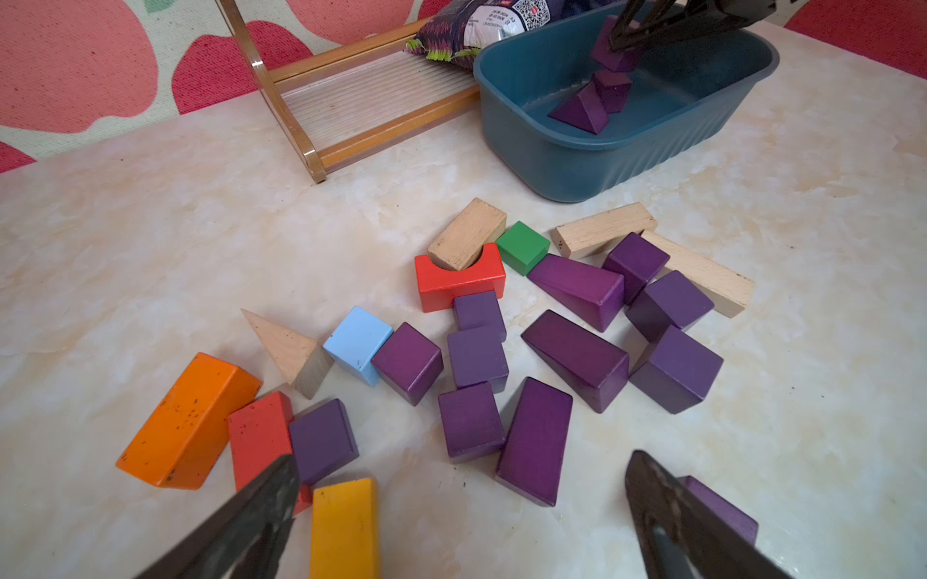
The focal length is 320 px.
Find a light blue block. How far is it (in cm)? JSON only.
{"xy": [358, 336], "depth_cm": 19.0}
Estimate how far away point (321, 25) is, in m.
0.427
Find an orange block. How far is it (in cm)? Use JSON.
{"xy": [172, 453], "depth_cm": 16.1}
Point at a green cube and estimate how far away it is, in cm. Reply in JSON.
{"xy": [523, 244], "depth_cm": 24.0}
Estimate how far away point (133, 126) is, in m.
0.389
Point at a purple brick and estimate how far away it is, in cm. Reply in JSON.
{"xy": [587, 360], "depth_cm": 18.9}
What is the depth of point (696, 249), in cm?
25.1
